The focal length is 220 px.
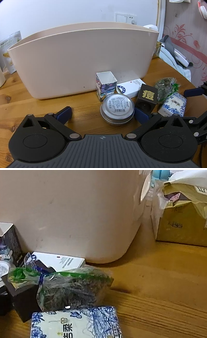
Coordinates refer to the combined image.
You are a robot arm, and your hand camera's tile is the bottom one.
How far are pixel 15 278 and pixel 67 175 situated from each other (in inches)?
3.68

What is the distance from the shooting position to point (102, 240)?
206 millimetres

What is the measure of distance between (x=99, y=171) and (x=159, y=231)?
0.441ft

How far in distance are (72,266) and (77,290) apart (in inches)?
2.13

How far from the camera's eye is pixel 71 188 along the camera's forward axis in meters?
0.176

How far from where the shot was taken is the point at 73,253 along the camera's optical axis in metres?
0.221

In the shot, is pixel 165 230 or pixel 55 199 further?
pixel 165 230

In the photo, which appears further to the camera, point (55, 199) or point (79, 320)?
point (55, 199)

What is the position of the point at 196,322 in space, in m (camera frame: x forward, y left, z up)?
(0.169, -0.081, -0.057)

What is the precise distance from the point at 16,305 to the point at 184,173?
26.6cm

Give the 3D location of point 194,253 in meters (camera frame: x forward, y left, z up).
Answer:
(0.260, -0.115, 0.004)

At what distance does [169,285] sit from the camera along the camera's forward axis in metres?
0.207

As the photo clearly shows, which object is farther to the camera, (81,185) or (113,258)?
(113,258)

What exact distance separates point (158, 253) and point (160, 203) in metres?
0.063

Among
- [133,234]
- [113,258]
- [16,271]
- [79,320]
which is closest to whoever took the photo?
[79,320]

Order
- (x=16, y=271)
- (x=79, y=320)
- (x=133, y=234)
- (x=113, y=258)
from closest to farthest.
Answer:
(x=79, y=320) → (x=16, y=271) → (x=113, y=258) → (x=133, y=234)

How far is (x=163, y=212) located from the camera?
0.836ft

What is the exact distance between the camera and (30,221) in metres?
0.207

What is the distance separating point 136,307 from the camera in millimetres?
184

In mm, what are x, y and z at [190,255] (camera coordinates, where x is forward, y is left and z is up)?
(257, -108, 2)

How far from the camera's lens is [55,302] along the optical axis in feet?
0.504

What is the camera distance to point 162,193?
10.75 inches

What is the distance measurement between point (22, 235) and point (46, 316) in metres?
0.109
